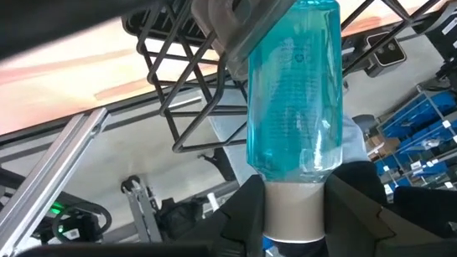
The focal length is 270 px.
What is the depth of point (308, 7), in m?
0.090
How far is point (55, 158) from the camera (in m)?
0.224
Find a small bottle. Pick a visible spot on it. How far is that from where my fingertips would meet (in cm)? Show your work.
Where the fingertips would meet: at (293, 184), depth ≈ 11.0 cm
Small bottle: at (295, 105), depth ≈ 8.9 cm
Forward = object depth − fingertip depth = 8.9 − 11.0 = -2.1 cm
Right of the fingertips ≈ -0.1 cm
Down from the fingertips ≈ -2.9 cm
Distance = √(forward² + right² + down²) = √((-2.1)² + (-0.1)² + (-2.9)²) = 3.6 cm
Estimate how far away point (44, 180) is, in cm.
21.2
